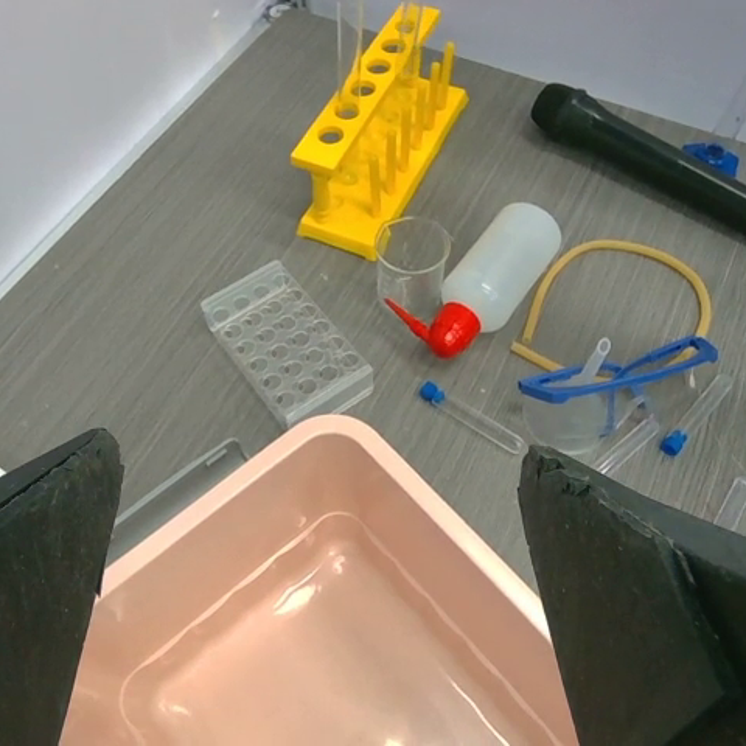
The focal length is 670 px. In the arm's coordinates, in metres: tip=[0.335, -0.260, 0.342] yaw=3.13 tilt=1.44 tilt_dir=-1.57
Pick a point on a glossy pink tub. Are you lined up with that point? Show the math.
Glossy pink tub: at (316, 617)
Spot straight below the gripper: (367, 679)
Offset right in the image: about -0.033 m
Offset up in the image: about 0.039 m
Image right, in the arm's axes = (cos(yaw), sin(yaw)) = (cos(3.13), sin(3.13)) = (-1.000, 0.012)
Image up, in the arm's axes = (-sin(yaw), cos(yaw)) = (-0.012, -1.000)
Move = offset right * image right + offset up * image up = -0.033 * (-1.000, 0.012) + 0.039 * (-0.012, -1.000) = (0.033, -0.039) m
New position = tip + move = (0.335, -0.260) + (0.033, -0.039) = (0.368, -0.299) m
Length of the move = sqrt(0.033^2 + (-0.039)^2) = 0.051 m
Lined up (within 0.02 m)? 0.051 >= 0.02, so no
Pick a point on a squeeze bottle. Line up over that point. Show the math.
Squeeze bottle: at (495, 275)
Spot straight below the gripper: (367, 679)
Offset right in the image: about 0.109 m
Offset up in the image: about 0.278 m
Image right, in the arm's axes = (cos(yaw), sin(yaw)) = (cos(3.13), sin(3.13)) = (-1.000, 0.012)
Image up, in the arm's axes = (-sin(yaw), cos(yaw)) = (-0.012, -1.000)
Move = offset right * image right + offset up * image up = 0.109 * (-1.000, 0.012) + 0.278 * (-0.012, -1.000) = (-0.112, -0.277) m
New position = tip + move = (0.335, -0.260) + (-0.112, -0.277) = (0.223, -0.537) m
Length of the move = sqrt((-0.112)^2 + (-0.277)^2) = 0.299 m
Lined up before moving (within 0.02 m)? 0.299 >= 0.02, so no
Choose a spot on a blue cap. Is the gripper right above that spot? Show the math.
Blue cap: at (673, 443)
Spot straight below the gripper: (367, 679)
Offset right in the image: about 0.226 m
Offset up in the image: about 0.154 m
Image right, in the arm's axes = (cos(yaw), sin(yaw)) = (cos(3.13), sin(3.13)) = (-1.000, 0.012)
Image up, in the arm's axes = (-sin(yaw), cos(yaw)) = (-0.012, -1.000)
Move = offset right * image right + offset up * image up = 0.226 * (-1.000, 0.012) + 0.154 * (-0.012, -1.000) = (-0.228, -0.151) m
New position = tip + move = (0.335, -0.260) + (-0.228, -0.151) = (0.107, -0.411) m
Length of the move = sqrt((-0.228)^2 + (-0.151)^2) = 0.273 m
Lined up (within 0.02 m)? 0.273 >= 0.02, so no
